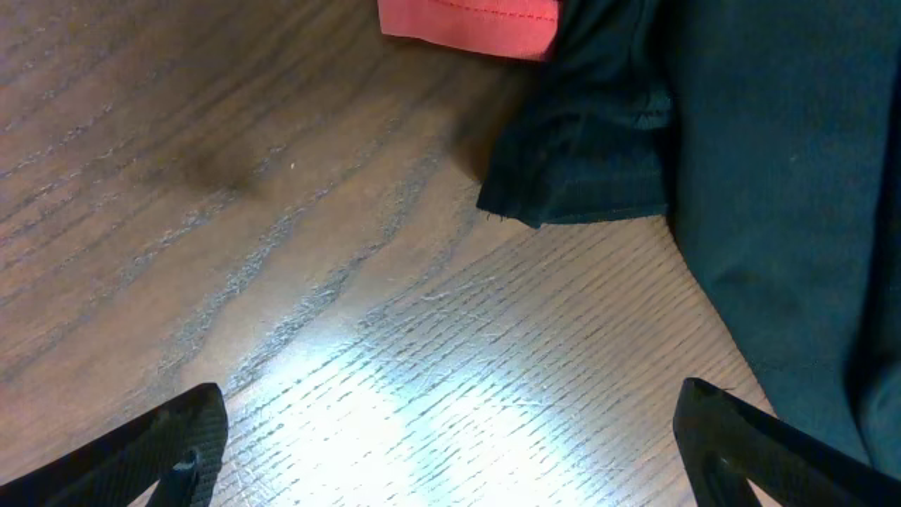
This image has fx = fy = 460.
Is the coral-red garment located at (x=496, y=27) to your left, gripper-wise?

No.

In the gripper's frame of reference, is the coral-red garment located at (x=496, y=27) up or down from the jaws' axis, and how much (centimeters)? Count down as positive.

-7.6

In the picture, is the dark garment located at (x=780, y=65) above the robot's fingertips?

Yes.

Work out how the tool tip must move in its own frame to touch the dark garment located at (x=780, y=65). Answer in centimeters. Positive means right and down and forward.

(10.5, -6.5, 8.4)

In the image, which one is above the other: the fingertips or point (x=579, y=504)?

The fingertips.

